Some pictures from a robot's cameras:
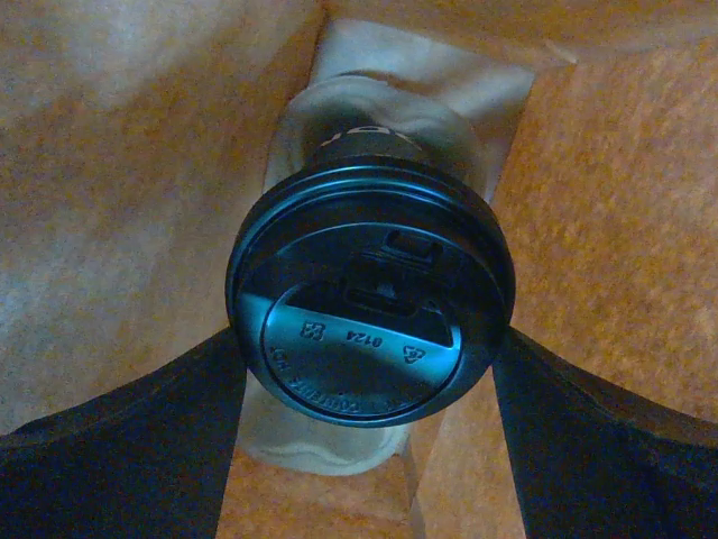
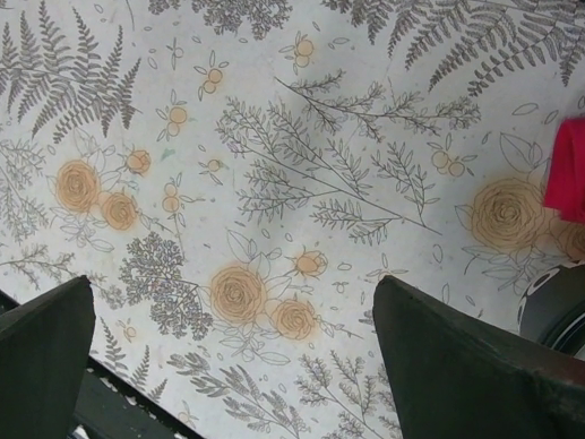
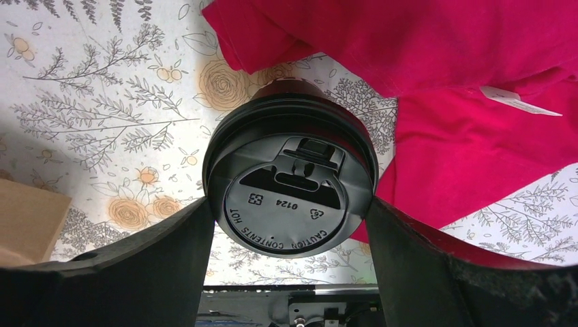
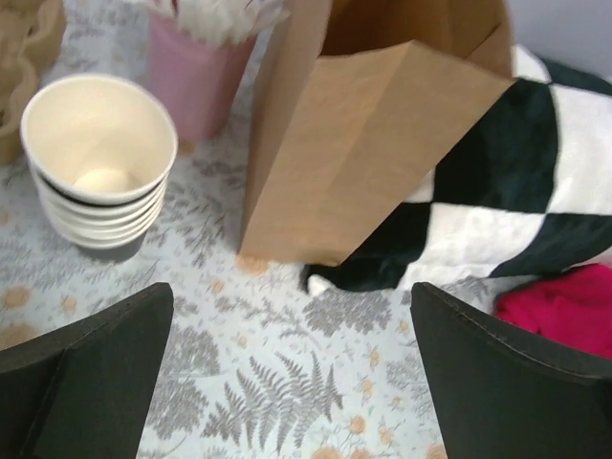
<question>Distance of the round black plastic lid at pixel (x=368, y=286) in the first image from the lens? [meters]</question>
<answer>Maybe 0.117 meters.</answer>
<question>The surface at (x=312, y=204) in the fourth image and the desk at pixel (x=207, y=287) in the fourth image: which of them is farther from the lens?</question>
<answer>I think the desk at pixel (x=207, y=287) in the fourth image.</answer>
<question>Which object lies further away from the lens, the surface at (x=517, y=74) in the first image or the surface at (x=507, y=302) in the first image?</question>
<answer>the surface at (x=517, y=74) in the first image</answer>
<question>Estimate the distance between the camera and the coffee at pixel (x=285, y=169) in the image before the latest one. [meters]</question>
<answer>Approximately 0.124 meters.</answer>
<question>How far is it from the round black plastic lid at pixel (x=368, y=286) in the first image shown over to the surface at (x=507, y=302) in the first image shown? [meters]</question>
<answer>About 0.036 meters, straight-line.</answer>
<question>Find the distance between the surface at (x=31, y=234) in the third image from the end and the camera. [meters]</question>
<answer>The surface at (x=31, y=234) in the third image from the end sits about 0.367 meters away.</answer>
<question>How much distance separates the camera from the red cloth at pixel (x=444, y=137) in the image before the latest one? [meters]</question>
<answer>About 0.241 meters.</answer>
